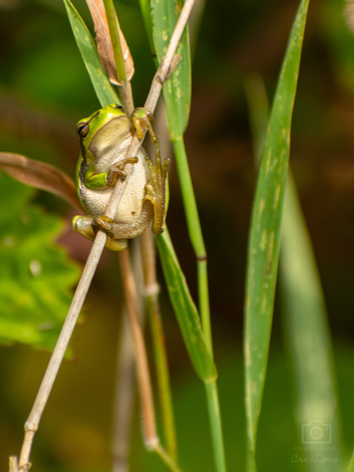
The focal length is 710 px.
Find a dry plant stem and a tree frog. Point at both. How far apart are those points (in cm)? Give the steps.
Dry plant stem: pixel (139, 353), depth ≈ 21.8 cm
Tree frog: pixel (111, 169), depth ≈ 18.2 cm
Difference across the image ≈ 5.4 cm
Depth difference = 21.8 − 18.2 = 3.6 cm
Total distance = √(difference across the image² + depth difference²) = √(5.4² + 3.6²) = 6.5 cm
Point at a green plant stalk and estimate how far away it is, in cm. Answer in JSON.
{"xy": [194, 236], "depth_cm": 19.1}
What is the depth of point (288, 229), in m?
0.258
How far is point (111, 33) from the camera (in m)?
0.175
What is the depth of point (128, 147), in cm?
18.6
